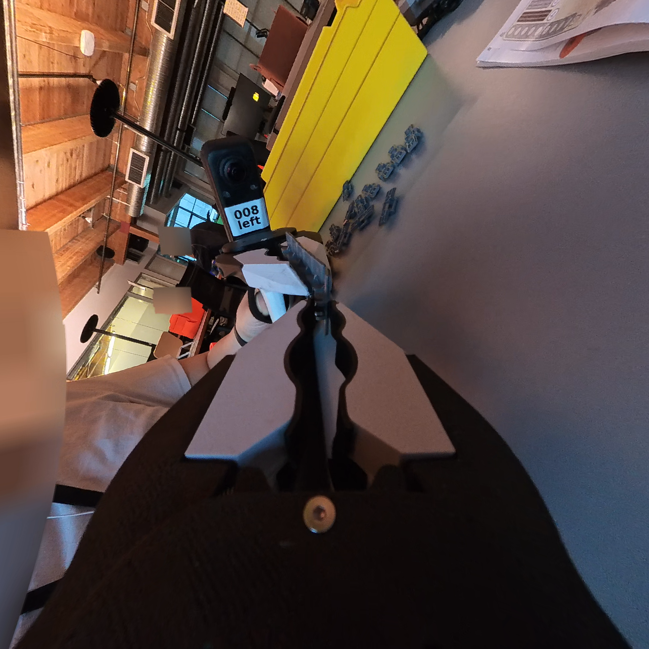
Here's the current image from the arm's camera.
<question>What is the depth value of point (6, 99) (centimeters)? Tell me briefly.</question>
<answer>I'd say 226.6 centimetres.</answer>
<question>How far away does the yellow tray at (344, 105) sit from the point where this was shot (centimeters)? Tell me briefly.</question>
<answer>Somewhere near 32.7 centimetres.</answer>
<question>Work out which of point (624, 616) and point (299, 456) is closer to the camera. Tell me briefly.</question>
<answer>That would be point (624, 616).</answer>
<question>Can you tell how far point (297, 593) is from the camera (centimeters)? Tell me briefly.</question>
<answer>It's roughly 4.1 centimetres from the lens.</answer>
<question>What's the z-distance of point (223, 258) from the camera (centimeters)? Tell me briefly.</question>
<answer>About 22.7 centimetres.</answer>
